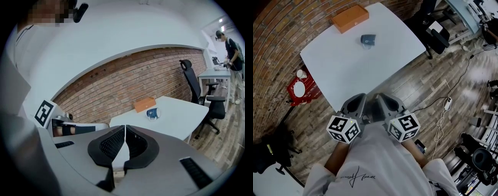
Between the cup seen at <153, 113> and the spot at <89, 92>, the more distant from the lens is the spot at <89, 92>.
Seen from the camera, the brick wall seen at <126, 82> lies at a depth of 70.7 centimetres.
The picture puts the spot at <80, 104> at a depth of 72.7 centimetres.
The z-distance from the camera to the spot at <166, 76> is 70.9 centimetres.
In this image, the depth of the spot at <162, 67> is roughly 69.0 centimetres.
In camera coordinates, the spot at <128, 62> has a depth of 67.1 centimetres.
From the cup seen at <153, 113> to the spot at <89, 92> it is 78.2 centimetres.
